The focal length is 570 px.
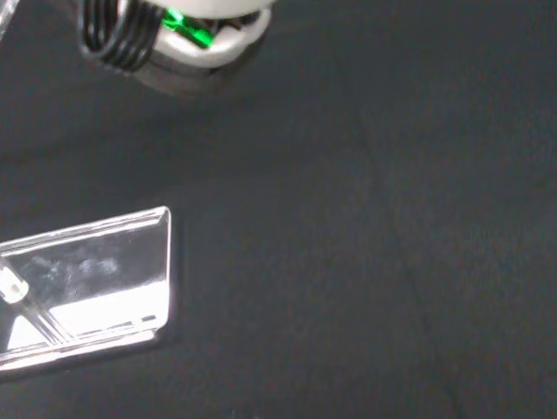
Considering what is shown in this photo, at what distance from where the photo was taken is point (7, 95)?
0.558m

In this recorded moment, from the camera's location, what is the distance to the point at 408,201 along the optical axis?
0.375 m

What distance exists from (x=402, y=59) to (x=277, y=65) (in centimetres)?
10.9

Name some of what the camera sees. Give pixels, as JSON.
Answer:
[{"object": "clear test tube rack", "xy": [97, 279]}]

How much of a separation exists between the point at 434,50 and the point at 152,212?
266 millimetres

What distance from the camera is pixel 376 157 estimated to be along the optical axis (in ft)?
1.338

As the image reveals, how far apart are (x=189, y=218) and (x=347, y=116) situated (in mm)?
146

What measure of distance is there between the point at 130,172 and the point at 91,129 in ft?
0.253

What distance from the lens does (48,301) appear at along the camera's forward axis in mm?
376

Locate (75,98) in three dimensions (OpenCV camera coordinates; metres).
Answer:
(-0.186, -0.102, 0.532)

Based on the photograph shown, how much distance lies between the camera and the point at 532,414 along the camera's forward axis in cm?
27.4

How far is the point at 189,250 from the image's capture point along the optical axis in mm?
384

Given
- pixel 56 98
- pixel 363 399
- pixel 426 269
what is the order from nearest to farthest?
1. pixel 363 399
2. pixel 426 269
3. pixel 56 98

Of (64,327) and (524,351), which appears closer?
(524,351)

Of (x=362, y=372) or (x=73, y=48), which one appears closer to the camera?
(x=362, y=372)

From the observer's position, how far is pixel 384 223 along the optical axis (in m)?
0.367

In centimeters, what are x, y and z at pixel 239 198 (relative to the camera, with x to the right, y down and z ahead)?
(-2.8, -0.8, 40.7)

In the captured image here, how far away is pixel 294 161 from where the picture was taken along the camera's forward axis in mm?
421
